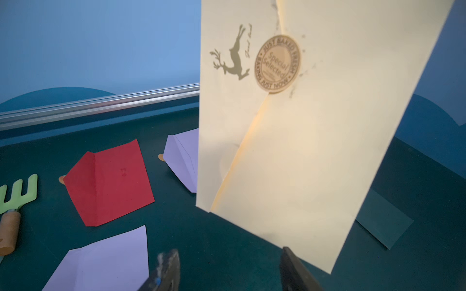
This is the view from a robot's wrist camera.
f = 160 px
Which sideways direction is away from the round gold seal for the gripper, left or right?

left

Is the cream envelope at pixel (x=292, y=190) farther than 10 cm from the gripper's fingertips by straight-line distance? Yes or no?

no

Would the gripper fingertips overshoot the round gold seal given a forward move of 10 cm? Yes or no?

yes

